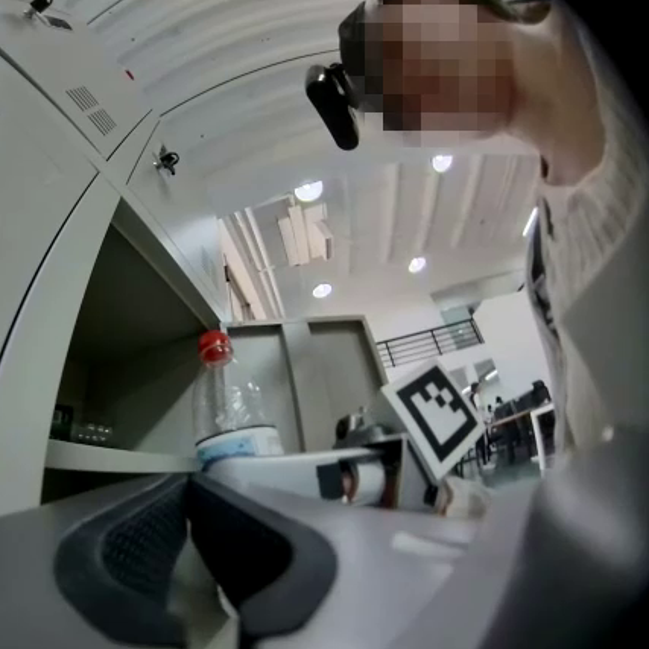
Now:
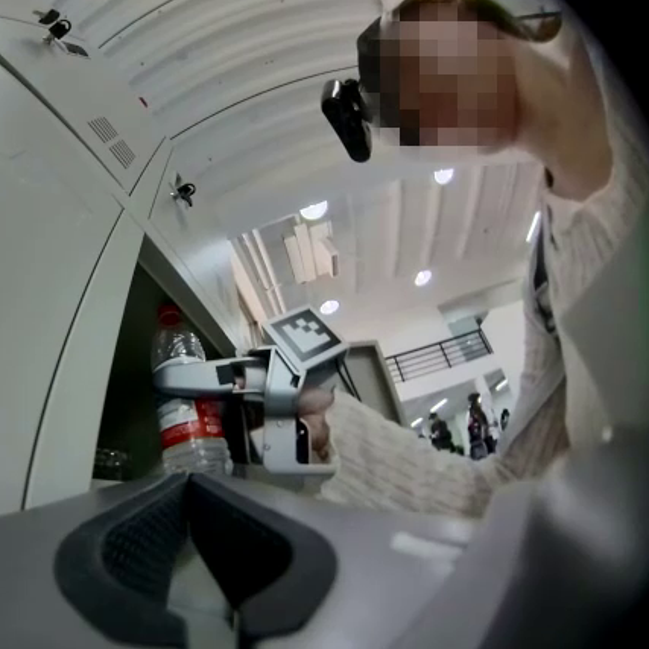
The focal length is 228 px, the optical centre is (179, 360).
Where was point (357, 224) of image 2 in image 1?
[352, 207]
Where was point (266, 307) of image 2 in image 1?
[259, 289]
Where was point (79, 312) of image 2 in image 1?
[42, 269]
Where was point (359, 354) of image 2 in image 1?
[345, 330]
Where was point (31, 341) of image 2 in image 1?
out of view
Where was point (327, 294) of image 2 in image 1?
[320, 277]
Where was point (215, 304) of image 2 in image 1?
[199, 276]
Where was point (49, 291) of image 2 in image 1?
[10, 246]
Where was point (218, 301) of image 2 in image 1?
[202, 273]
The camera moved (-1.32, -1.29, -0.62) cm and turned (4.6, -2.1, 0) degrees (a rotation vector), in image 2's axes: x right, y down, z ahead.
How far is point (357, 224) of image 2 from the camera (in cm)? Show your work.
Match in image 1: (352, 207)
Lens distortion: too large to triangulate
Depth ≈ 280.0 cm
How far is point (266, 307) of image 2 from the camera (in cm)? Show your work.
Match in image 1: (259, 289)
Lens distortion: small
With the camera's turn undone = (259, 289) rotated by (-4.6, 2.1, 0) degrees = (267, 308)
Parallax in x = 267 - 266 = 1 px, too small to triangulate
Depth ≈ 530.6 cm
